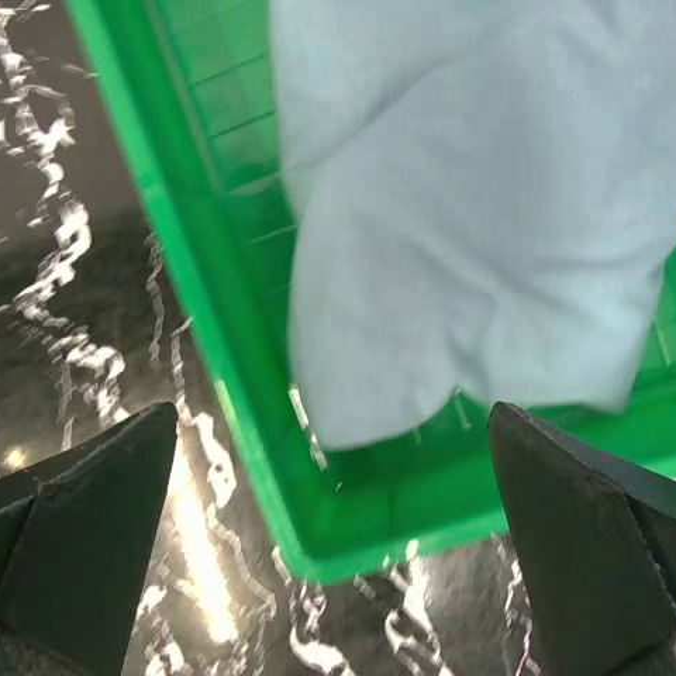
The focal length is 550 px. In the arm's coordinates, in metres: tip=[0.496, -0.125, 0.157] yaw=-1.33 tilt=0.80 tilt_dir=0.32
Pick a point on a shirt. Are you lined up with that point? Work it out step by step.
Shirt: at (500, 211)
Going straight down, the gripper lands at: (350, 372)
Offset right in the image ≈ 0.064 m
Offset up in the image ≈ 0.066 m
Image right, in the arm's axes = (cos(yaw), sin(yaw)) = (cos(-1.33), sin(-1.33)) = (0.238, -0.971)
Image up, in the arm's axes = (-sin(yaw), cos(yaw)) = (0.971, 0.238)
Move = offset right * image right + offset up * image up = 0.064 * (0.238, -0.971) + 0.066 * (0.971, 0.238) = (0.079, -0.046) m
Goal = tip + move = (0.496, -0.125) + (0.079, -0.046) = (0.575, -0.171) m
Distance to move = sqrt(0.079^2 + (-0.046)^2) = 0.091 m
Lined up (within 0.02 m)? 0.091 >= 0.02, so no
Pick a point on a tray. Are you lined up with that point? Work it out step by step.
Tray: at (234, 380)
Going straight down, the gripper lands at: (350, 372)
Offset right in the image ≈ -0.048 m
Offset up in the image ≈ -0.003 m
Image right, in the arm's axes = (cos(yaw), sin(yaw)) = (cos(-1.33), sin(-1.33)) = (0.238, -0.971)
Image up, in the arm's axes = (-sin(yaw), cos(yaw)) = (0.971, 0.238)
Move = offset right * image right + offset up * image up = -0.048 * (0.238, -0.971) + (-0.003) * (0.971, 0.238) = (-0.014, 0.046) m
Goal = tip + move = (0.496, -0.125) + (-0.014, 0.046) = (0.482, -0.079) m
Distance to move = sqrt((-0.014)^2 + 0.046^2) = 0.048 m
Lined up (within 0.02 m)? 0.048 >= 0.02, so no
